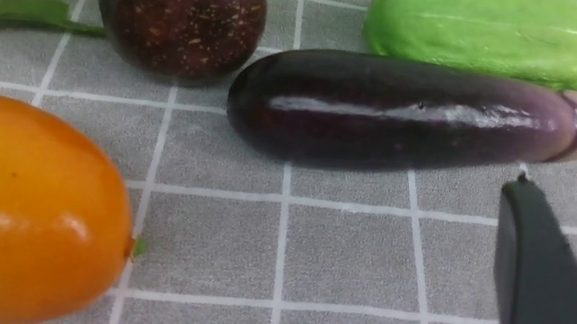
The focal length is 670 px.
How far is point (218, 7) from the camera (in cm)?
24.6
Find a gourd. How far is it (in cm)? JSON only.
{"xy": [537, 35], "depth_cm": 27.5}
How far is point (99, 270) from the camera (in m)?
0.177
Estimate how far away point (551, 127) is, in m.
0.259
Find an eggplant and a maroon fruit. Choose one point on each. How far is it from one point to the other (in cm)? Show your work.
Eggplant: pixel (332, 109), depth ≈ 23.7 cm
Maroon fruit: pixel (184, 5), depth ≈ 24.0 cm
Gap in the image plane ≈ 6.5 cm
Depth gap = 24.0 - 23.7 = 0.3 cm
Total distance = √(gap in the image plane² + depth gap²) = √(6.5² + 0.3²) = 6.5 cm
